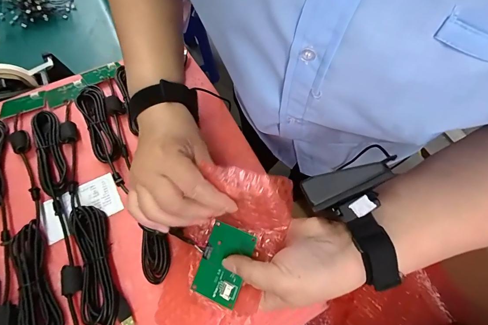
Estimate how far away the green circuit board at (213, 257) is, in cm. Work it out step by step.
Edges: (237, 227), (210, 300)
Real size ≈ 7.4 cm
Size in the image = sqrt((237 - 210)^2 + (300 - 227)^2) = 78 px
Focal length ≈ 280 px
Distance from the camera = focal length * real size / size in the image = 280 * 7.4 / 78 = 26.6 cm
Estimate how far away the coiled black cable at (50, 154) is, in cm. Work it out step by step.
Edges: (44, 110), (56, 197)
Real size ≈ 12.8 cm
Size in the image = sqrt((56 - 44)^2 + (197 - 110)^2) = 88 px
Distance from the camera = focal length * real size / size in the image = 280 * 12.8 / 88 = 40.7 cm
